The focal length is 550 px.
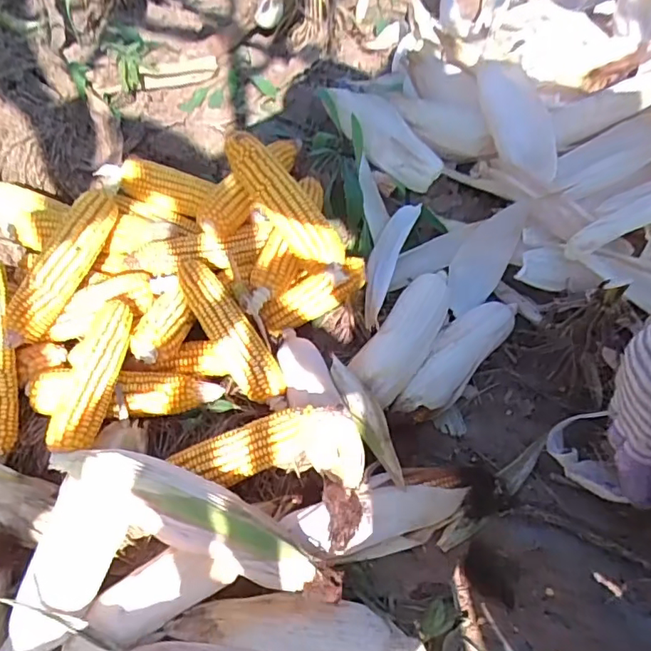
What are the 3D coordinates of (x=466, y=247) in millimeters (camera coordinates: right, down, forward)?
(164, -90, 653)

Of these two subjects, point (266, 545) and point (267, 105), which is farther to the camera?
point (267, 105)

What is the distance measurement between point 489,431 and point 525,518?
0.329 ft

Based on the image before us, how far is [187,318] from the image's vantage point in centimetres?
59.1

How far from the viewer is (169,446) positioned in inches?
22.45

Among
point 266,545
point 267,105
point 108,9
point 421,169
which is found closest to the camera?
point 266,545

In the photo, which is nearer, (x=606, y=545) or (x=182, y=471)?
(x=182, y=471)

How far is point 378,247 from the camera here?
679mm

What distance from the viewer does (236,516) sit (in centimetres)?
46.3

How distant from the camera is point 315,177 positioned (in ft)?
2.181

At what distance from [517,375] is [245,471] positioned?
34.4 cm

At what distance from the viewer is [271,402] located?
576mm

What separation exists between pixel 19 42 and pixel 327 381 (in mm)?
708

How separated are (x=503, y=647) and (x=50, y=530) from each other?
1.423 feet

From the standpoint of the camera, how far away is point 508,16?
81.1 cm

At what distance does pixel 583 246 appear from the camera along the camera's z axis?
0.608 m

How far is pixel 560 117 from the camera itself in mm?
676

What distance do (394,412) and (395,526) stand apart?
121 mm

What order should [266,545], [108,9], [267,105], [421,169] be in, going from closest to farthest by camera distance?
[266,545] → [421,169] → [267,105] → [108,9]

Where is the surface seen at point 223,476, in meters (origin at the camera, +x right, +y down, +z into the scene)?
(-0.097, 0.144, 0.511)

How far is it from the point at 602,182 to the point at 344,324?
1.098 feet

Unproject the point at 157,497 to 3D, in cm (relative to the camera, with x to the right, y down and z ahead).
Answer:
(-14.4, 14.8, 45.7)
